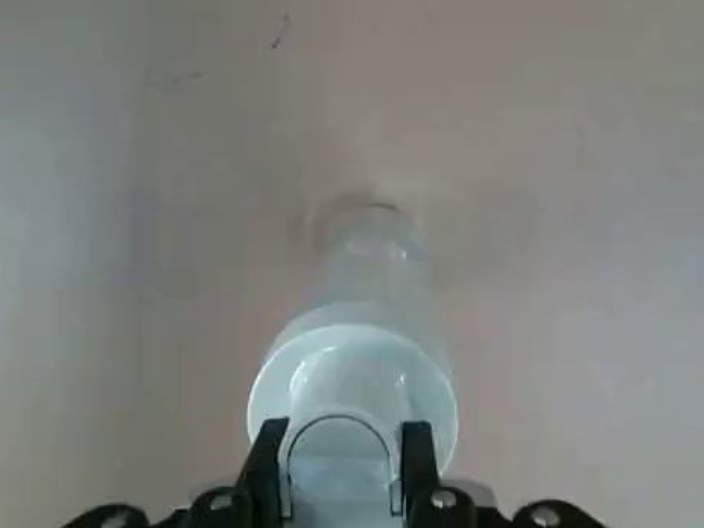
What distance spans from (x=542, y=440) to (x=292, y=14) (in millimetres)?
322

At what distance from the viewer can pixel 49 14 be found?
0.361 meters

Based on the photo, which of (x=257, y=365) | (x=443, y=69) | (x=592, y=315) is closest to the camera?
(x=443, y=69)

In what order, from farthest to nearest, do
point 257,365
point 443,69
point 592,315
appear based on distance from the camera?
point 257,365
point 592,315
point 443,69

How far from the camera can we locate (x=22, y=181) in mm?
388

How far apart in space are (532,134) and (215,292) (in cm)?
22.8

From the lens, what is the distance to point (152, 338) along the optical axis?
407mm

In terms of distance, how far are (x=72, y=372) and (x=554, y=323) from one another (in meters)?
0.329

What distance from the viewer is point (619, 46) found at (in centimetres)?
33.8

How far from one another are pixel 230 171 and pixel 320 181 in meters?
0.057

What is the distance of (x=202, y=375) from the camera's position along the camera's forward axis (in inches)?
16.15

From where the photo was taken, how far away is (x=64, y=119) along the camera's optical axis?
37.6 cm

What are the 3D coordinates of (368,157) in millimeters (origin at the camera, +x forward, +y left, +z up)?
(366, -11, 67)

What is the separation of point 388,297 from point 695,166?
26.0 cm

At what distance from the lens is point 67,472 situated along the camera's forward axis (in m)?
0.437

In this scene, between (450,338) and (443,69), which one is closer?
(443,69)

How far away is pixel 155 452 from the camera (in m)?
0.427

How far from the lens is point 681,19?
1.085 ft

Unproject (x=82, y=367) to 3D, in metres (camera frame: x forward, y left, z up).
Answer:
(0.416, 0.184, -0.071)

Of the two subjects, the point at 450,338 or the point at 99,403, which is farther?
the point at 99,403

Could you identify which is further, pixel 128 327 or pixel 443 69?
pixel 128 327

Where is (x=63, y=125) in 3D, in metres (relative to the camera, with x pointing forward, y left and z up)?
(0.377, 0.182, 0.088)

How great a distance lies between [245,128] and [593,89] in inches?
8.46
